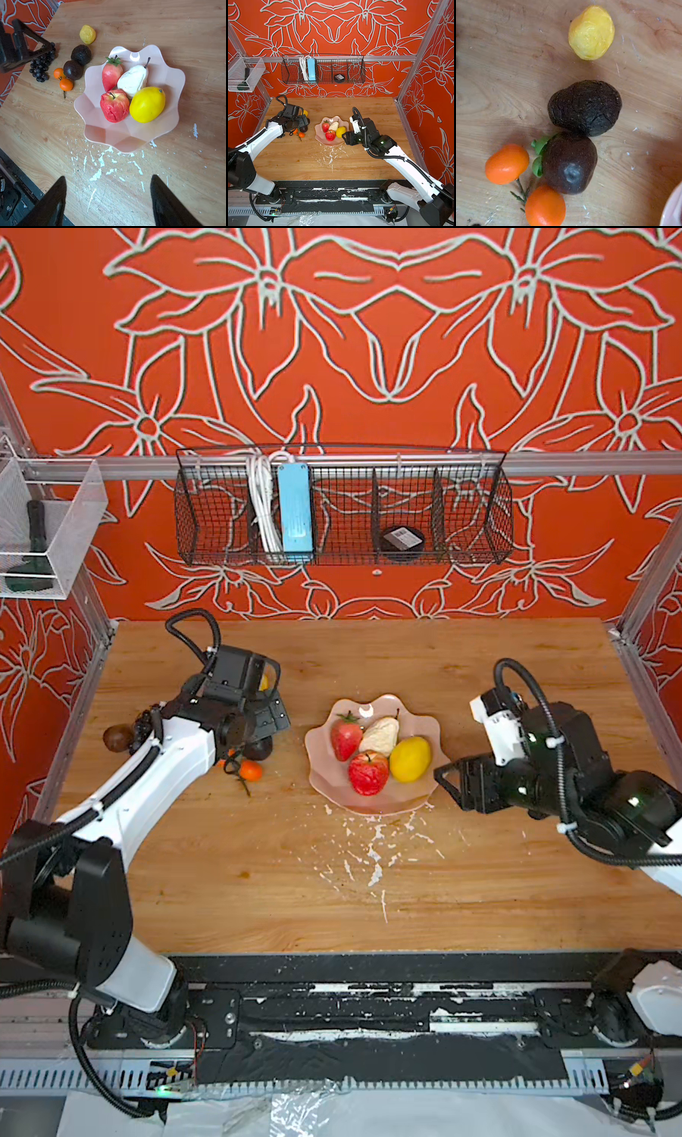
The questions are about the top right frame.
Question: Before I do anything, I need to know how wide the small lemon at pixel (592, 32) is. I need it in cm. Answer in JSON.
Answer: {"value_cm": 5.4}

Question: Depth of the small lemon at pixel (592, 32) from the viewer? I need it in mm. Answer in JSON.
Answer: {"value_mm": 224}

